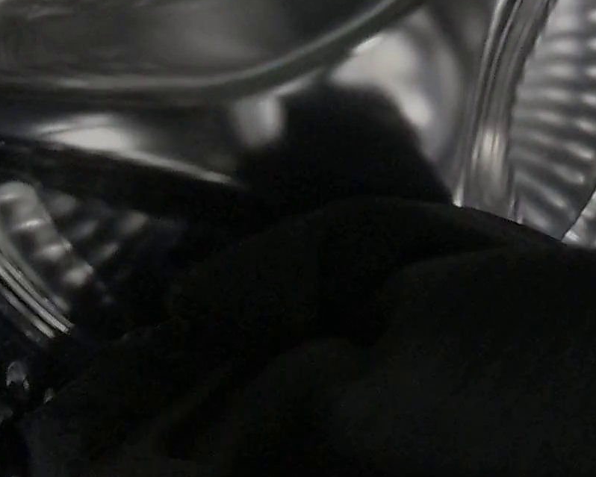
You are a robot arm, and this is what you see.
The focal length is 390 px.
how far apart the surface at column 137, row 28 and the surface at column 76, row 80 38 millimeters
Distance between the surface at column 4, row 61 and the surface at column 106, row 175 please 74 millimeters
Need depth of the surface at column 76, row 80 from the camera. 144 millimeters
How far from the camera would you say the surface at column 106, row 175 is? 163 millimeters
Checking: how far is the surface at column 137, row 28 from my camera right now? 128 millimeters
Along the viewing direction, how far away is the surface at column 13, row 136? 166 millimeters
